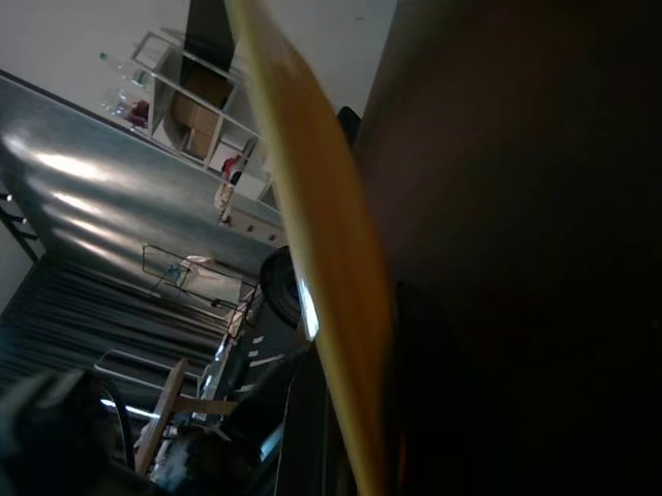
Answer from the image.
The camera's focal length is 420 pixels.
Prompt: i need the depth for the spot at pixel (340, 425)
Reply in plain English.
Response: 2.4 inches from the camera.

Prompt: In this picture, how far from the camera is the spot at pixel (342, 148)? Reply in plain English.
Response: Its depth is about 5.6 inches.

Prompt: Is the spot at pixel (330, 116) nearer the camera than the spot at pixel (289, 420), or is it the reverse? Reply in plain English.
Response: Pretty sure it's the spot at pixel (289, 420).

Prompt: Can you tell how far the spot at pixel (302, 421) is from the camera? Reply in plain English.
Response: Roughly 2.6 inches.

Prompt: How far are the spot at pixel (289, 420) and the spot at pixel (342, 148) from each other? Reply in plain English.
Response: Approximately 3.7 inches.

Prompt: Is the spot at pixel (302, 403) more distant from the camera than 1 inch?
Response: Yes

Prompt: What's the camera's distance to the spot at pixel (432, 320)? Reply in plain English.
Response: 3.3 inches, roughly.

